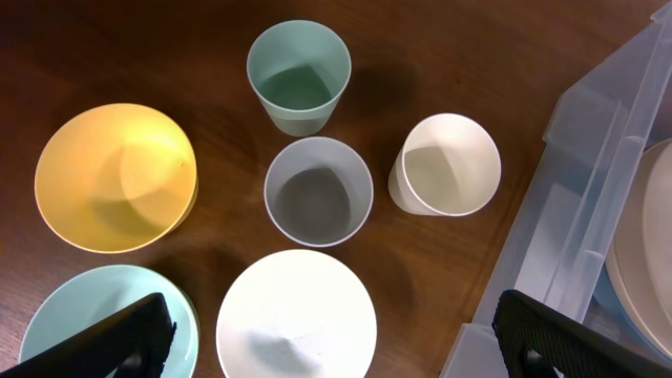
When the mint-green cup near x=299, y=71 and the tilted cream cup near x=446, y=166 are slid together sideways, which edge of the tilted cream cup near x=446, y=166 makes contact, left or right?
Left
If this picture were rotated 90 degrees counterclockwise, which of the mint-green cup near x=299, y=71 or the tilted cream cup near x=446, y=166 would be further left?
The mint-green cup
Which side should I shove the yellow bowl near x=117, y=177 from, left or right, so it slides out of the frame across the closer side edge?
Right
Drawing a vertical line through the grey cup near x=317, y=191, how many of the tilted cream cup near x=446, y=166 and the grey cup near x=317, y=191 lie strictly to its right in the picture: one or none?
One
